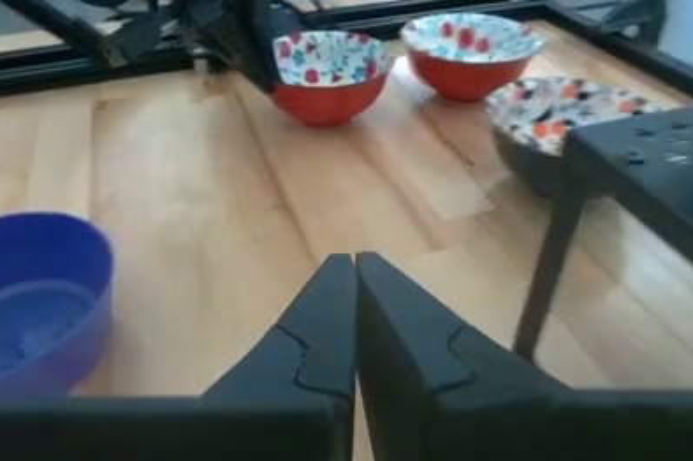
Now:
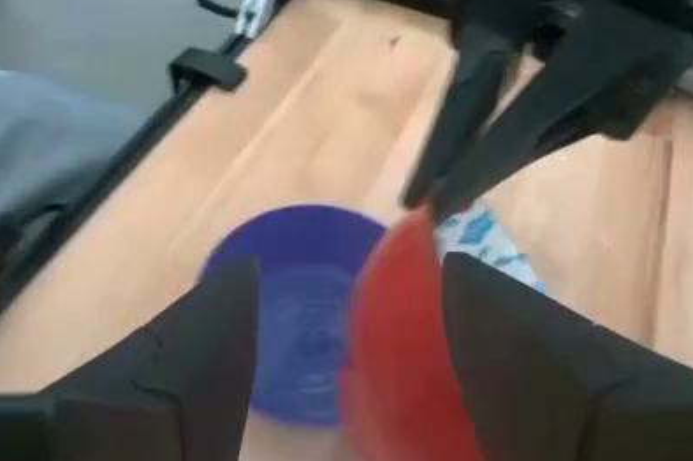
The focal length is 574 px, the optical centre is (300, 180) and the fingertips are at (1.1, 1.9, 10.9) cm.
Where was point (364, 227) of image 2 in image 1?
[27, 223]
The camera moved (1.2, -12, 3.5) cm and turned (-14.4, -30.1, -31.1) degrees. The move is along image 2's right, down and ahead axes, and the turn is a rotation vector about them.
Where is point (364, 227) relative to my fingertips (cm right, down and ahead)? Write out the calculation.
Same point in image 1: (27, 223)
Lens distortion: small
Without the rotation = (27, 223) rotated by (14.4, 30.1, 31.1) degrees = (385, 23)
Shift in y = 23 - 227 = -204 px
Pixels from centre = 23 - 180 = -157 px
Depth = (focal length * move down - pixels from centre * move ahead) / shift = (574 * (-12) - (-157) * 3.5) / (-204) = (-6888 - (-549.5)) / (-204) = -6338.5 / (-204) = 31.1 cm
Right of the camera = (x - centre x) * depth / focal length = (364 - 300) * 31.1 / 574 = 3.5 cm
Down from the camera = (y - centre y) * depth / focal length = (227 - 180) * 31.1 / 574 = 2.5 cm
From the fingertips = (right, down, depth) - fingertips = (3.5, 2.5, 31.1) - (1.1, 1.9, 10.9) = (2.4, 0.6, 20.2) cm
Between the fingers? no
